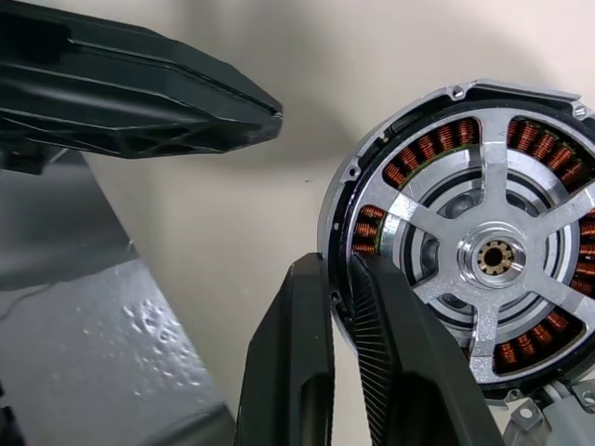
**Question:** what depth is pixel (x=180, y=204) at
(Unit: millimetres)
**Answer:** Its depth is about 142 mm.

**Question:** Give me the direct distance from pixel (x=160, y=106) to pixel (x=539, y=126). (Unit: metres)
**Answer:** About 0.091 m apart.

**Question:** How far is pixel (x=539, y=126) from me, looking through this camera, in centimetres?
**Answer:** 9.0 cm, roughly.

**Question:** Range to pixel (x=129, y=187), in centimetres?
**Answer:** Approximately 14.3 cm.

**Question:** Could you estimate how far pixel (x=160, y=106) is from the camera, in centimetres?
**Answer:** The camera is 8.1 cm from pixel (x=160, y=106).

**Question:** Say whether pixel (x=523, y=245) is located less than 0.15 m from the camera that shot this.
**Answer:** Yes

